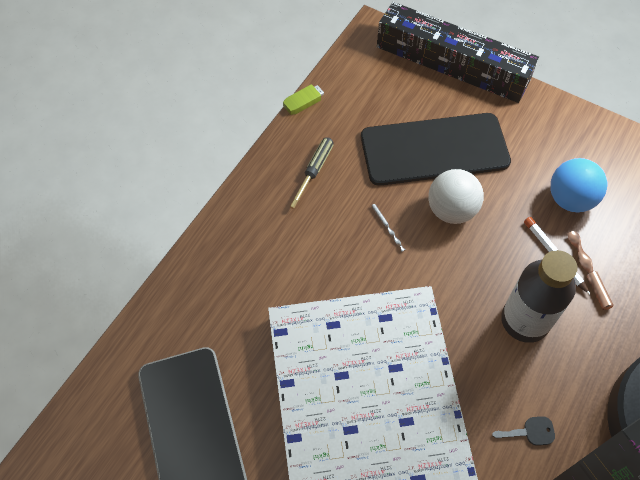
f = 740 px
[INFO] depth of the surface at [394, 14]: 88 cm
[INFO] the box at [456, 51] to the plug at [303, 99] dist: 18 cm
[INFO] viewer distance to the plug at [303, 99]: 86 cm
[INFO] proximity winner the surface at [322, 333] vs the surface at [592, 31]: the surface at [322, 333]
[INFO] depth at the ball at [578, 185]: 76 cm
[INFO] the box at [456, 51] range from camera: 85 cm
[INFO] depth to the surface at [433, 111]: 87 cm
